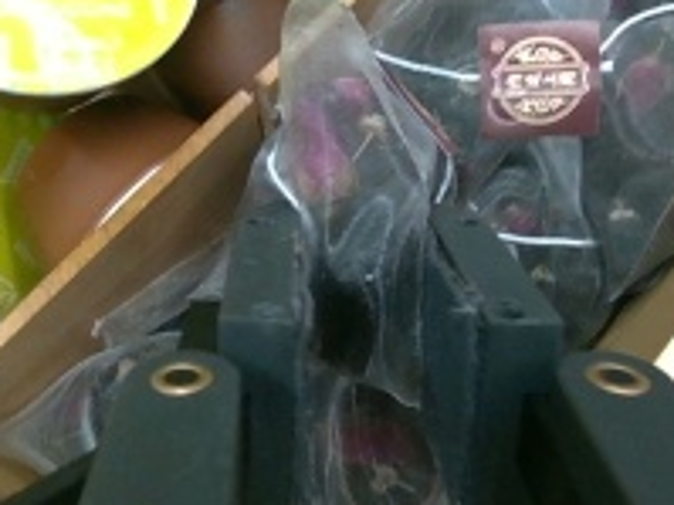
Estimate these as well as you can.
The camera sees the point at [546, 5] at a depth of 5.2 inches.
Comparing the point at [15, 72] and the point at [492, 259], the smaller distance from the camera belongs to the point at [492, 259].
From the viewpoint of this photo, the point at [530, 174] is 5.2 inches away.
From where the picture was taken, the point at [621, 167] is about 5.0 inches away.
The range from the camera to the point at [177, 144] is 5.1 inches.
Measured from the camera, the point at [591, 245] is 5.1 inches away.
